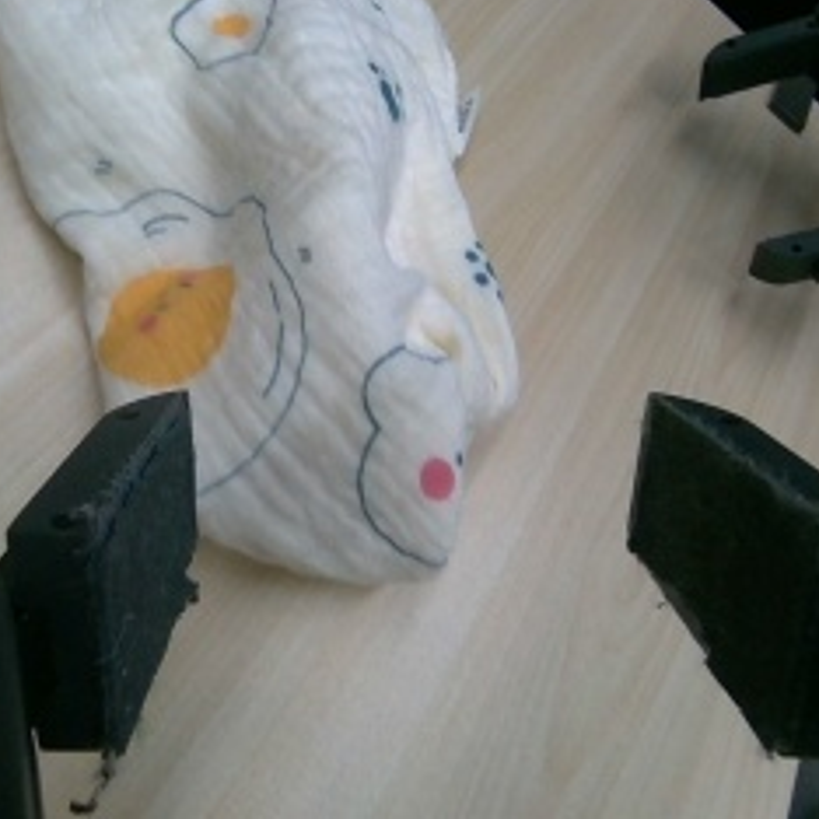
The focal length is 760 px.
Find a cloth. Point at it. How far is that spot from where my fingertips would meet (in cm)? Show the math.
Where the fingertips would meet: pixel (414, 449), depth ≈ 11.4 cm
Cloth: pixel (292, 243), depth ≈ 15.0 cm
Forward = object depth - fingertip depth = 15.0 - 11.4 = 3.6 cm
Right of the fingertips ≈ -2.1 cm
Down from the fingertips ≈ -3.8 cm
Straight-line distance = √(forward² + right² + down²) = √(3.6² + (-2.1)² + (-3.8)²) = 5.6 cm
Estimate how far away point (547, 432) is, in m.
0.222
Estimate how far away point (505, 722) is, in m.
0.182
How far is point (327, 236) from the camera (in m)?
0.148
